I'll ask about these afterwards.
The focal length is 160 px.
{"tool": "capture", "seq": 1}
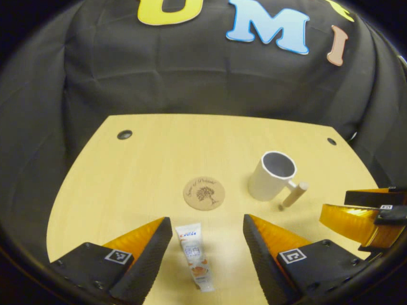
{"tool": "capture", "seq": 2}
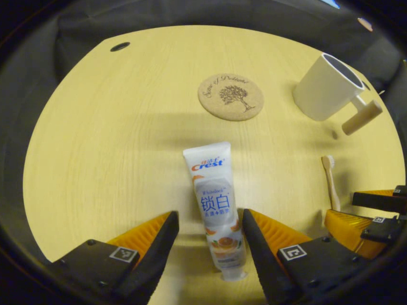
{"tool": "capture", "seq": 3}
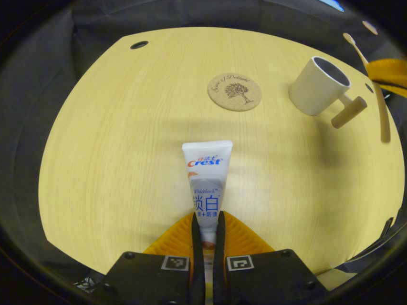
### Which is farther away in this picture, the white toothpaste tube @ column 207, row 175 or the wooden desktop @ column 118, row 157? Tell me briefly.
The farther one is the wooden desktop.

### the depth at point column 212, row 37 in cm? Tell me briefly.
Estimated at 34.4 cm.

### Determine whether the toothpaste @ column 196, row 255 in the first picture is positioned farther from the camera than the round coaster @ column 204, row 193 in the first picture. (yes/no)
no

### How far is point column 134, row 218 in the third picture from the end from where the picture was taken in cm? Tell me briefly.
27.6 cm, roughly.

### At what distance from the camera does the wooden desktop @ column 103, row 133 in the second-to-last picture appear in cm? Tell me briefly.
It's about 18.5 cm away.

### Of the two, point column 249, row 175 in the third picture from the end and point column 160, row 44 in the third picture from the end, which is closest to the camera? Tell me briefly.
That's point column 249, row 175 in the third picture from the end.

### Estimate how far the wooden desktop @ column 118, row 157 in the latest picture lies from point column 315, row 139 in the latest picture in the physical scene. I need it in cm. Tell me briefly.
approx 35.2 cm

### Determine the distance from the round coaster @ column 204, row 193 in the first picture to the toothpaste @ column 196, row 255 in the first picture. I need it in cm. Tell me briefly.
About 16.4 cm apart.

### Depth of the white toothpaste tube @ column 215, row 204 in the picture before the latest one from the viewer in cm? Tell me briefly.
Roughly 13.1 cm from the viewpoint.

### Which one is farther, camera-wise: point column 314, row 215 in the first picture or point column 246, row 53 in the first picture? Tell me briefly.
That would be point column 246, row 53 in the first picture.

